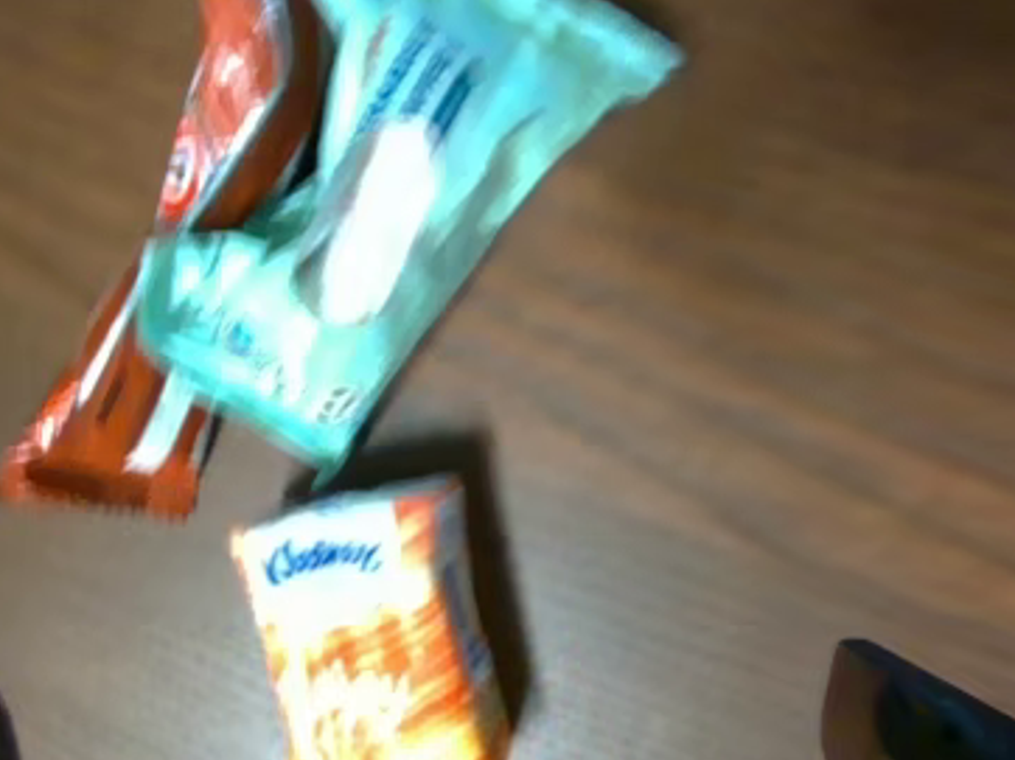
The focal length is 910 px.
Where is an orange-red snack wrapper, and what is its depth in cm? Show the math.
Position in the image: (354, 567)
Opposite edges: (272, 677), (481, 636)
Span in the image = √((481 − 272)² + (677 − 636)²) = 213 px
True span ≈ 4.9 cm
Distance from the camera = focal length × true span / span in the image = 910 × 4.9 / 213 = 20.9 cm
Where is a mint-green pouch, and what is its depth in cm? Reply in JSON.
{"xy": [492, 60], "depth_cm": 17.9}
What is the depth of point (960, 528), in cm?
19.6
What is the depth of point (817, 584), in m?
0.205
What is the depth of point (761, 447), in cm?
20.5
